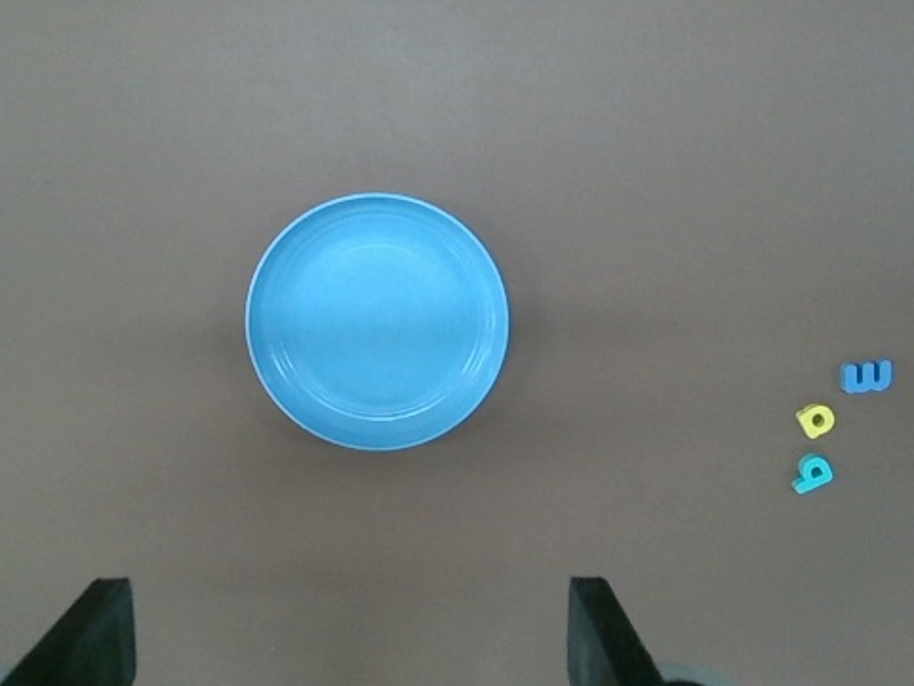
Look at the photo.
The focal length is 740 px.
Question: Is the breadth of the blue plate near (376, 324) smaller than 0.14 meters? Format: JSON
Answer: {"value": false}

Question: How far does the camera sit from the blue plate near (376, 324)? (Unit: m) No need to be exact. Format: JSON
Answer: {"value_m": 0.57}

